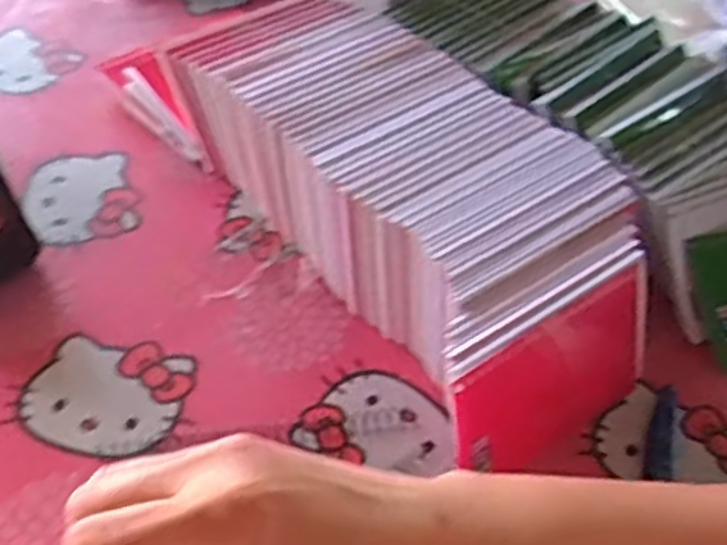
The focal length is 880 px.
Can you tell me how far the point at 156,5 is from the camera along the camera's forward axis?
69.8 centimetres

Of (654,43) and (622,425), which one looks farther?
(654,43)

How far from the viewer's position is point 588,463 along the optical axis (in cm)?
45.0

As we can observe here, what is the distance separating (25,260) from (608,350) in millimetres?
322

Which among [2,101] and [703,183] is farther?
[2,101]

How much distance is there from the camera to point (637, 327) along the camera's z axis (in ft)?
1.533

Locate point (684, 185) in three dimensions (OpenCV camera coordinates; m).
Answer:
(0.187, -0.051, 0.521)

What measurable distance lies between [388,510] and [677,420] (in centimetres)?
27.6

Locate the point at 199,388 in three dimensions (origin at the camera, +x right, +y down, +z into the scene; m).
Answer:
(-0.086, 0.060, 0.455)

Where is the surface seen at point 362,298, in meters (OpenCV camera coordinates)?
(-0.001, 0.015, 0.492)

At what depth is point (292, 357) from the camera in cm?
47.4

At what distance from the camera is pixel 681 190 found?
0.514 m

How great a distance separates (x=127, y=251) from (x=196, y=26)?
0.227 metres

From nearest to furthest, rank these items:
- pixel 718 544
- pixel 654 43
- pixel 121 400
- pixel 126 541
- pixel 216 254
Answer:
pixel 126 541 < pixel 718 544 < pixel 121 400 < pixel 216 254 < pixel 654 43

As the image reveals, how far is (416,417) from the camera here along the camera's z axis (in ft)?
1.482

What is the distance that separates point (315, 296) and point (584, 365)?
15.4 centimetres

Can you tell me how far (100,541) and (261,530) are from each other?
41 mm

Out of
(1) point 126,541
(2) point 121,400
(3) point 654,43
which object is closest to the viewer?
(1) point 126,541

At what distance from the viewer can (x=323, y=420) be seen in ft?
1.466

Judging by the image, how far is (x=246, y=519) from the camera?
0.225m

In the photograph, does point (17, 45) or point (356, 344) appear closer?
point (356, 344)

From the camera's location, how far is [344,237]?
0.477 meters

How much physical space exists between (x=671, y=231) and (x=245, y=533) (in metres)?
0.356
